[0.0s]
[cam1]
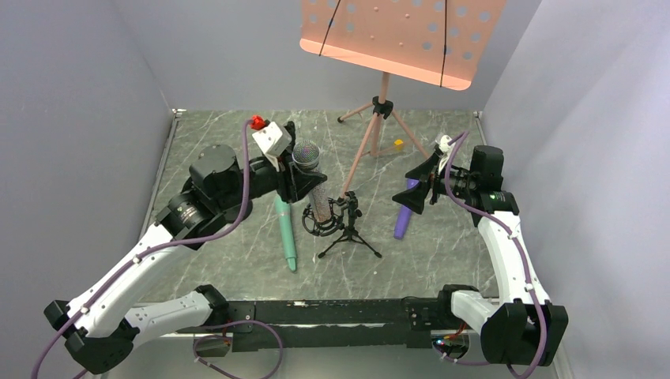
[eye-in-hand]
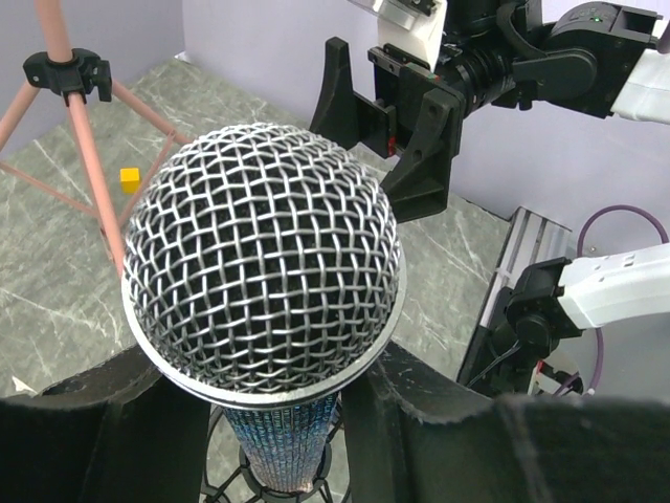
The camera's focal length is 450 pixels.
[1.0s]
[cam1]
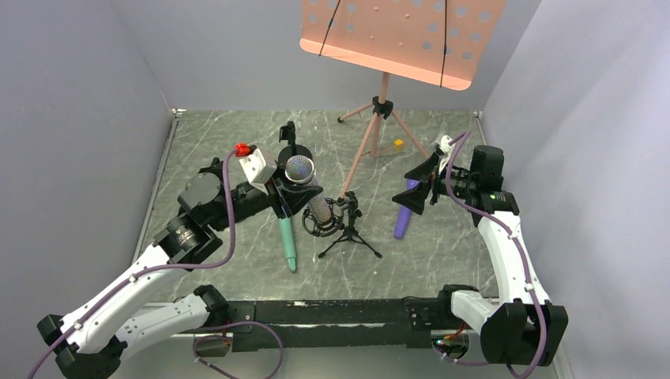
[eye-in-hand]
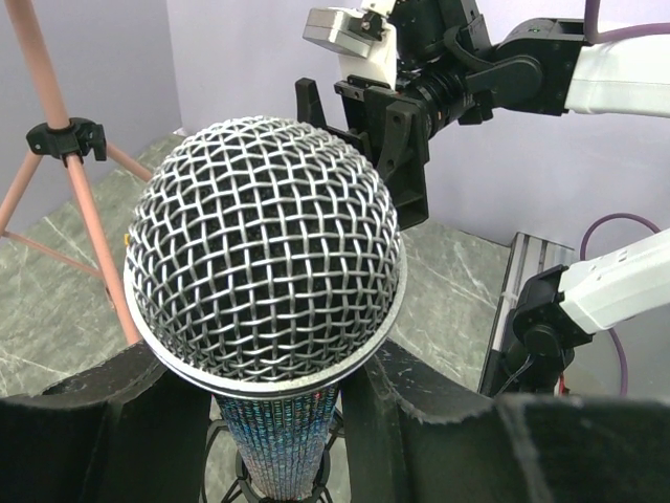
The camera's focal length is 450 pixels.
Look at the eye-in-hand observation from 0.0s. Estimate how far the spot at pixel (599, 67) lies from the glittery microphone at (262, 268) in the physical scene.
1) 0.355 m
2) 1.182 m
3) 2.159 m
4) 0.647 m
1
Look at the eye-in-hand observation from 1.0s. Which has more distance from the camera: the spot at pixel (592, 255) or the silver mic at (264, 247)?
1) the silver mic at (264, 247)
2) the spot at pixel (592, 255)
2
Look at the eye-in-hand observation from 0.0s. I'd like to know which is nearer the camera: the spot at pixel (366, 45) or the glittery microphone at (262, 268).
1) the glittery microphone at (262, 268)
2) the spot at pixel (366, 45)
1
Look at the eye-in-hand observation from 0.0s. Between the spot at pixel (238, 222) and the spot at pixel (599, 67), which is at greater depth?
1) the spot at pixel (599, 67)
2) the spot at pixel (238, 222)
1
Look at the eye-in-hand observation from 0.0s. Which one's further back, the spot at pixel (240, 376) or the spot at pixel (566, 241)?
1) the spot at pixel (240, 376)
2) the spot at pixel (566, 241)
2
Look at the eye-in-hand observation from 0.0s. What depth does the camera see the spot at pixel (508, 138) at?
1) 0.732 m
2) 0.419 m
1
